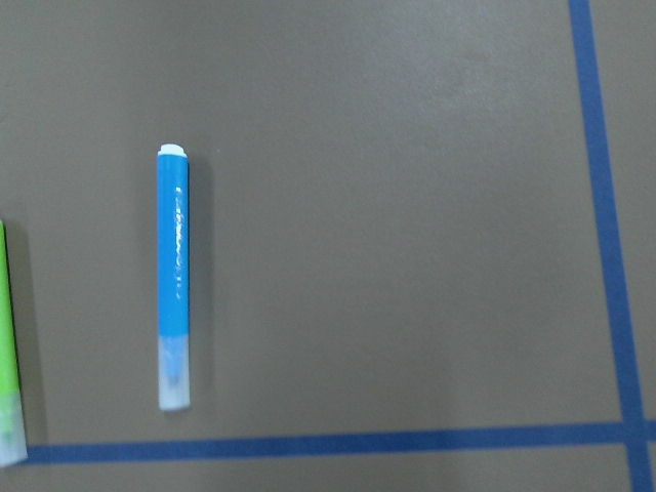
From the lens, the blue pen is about 236 mm away.
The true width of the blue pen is 14 mm.
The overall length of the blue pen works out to 133 mm.
